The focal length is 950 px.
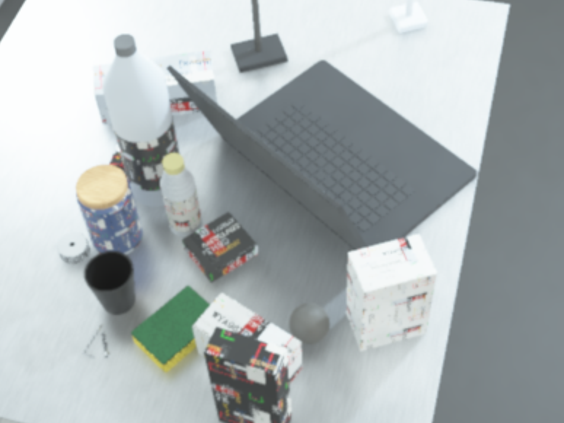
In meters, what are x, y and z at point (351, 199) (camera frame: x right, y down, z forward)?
(0.107, -0.019, 1.460)

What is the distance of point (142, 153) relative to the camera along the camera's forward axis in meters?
1.377

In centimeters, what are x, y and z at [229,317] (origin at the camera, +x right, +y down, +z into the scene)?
(-7.0, 14.1, 127.1)

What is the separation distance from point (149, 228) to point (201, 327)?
252 mm

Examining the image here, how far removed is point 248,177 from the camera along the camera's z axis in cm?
150.9

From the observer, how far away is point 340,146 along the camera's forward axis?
1.521m

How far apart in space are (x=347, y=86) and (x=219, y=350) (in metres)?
0.641

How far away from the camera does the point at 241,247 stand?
139.9cm

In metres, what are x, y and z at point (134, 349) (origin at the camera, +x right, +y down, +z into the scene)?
(-0.207, 0.194, 1.336)

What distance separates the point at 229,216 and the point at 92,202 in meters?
0.217

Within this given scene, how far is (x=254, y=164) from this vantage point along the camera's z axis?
1516 millimetres

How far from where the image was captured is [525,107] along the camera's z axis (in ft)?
8.515

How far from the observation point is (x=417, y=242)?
123.4 centimetres

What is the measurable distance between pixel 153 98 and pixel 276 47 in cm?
41.3

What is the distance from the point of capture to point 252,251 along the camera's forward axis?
1406 mm

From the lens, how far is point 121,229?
4.512ft
